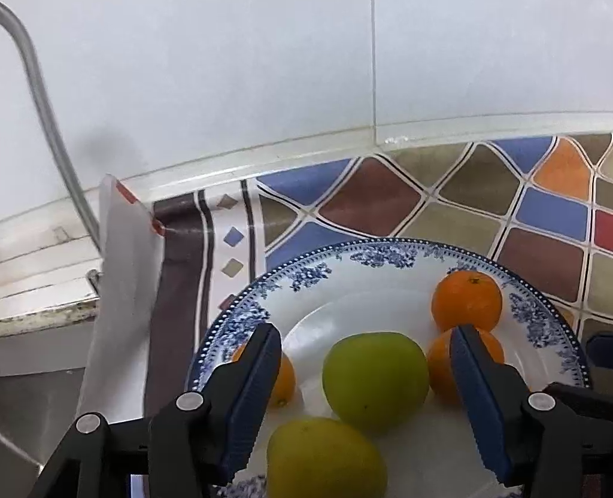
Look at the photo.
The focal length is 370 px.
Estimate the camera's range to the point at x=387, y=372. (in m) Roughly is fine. 0.15 meters
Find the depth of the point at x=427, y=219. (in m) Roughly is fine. 0.29 meters
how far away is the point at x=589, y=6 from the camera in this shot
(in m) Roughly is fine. 0.23 meters
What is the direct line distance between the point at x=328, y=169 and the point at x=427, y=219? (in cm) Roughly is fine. 9 centimeters
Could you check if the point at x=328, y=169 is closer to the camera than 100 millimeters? no
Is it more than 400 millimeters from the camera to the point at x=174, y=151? no
